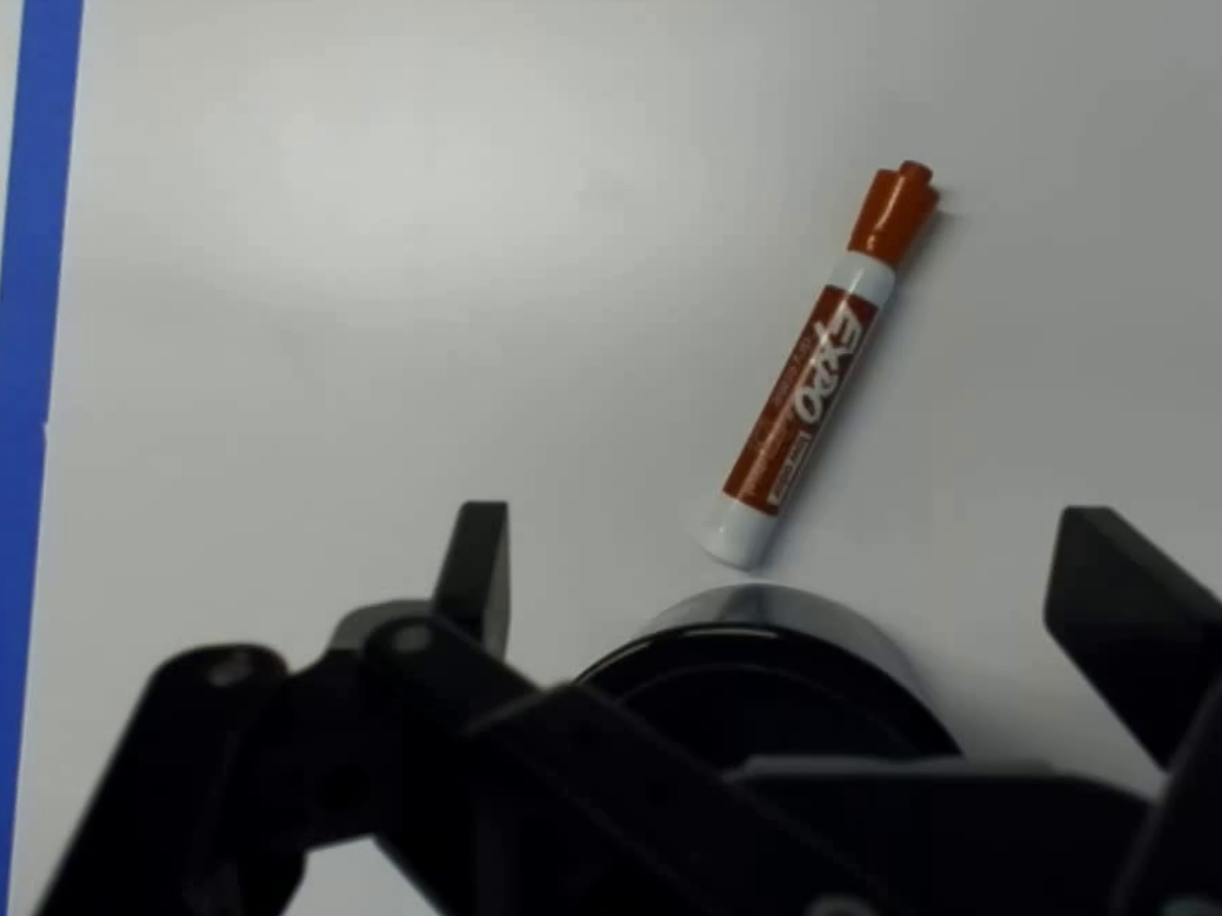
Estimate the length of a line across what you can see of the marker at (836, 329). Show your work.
Real size: about 12.4 cm
Endpoints: (722, 560), (919, 163)
Size in pixels = sqrt((919 - 722)^2 + (560 - 163)^2) = 443 px
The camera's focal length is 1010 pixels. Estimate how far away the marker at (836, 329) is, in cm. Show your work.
Distance from the camera = focal length * real size / size in pixels = 1010 * 12.4 / 443 = 28.3 cm
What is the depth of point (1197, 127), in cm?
27.4
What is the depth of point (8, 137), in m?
0.35
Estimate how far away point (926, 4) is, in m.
0.29
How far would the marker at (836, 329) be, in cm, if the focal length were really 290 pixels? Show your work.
Distance from the camera = focal length * real size / size in pixels = 290 * 12.4 / 443 = 8.1 cm
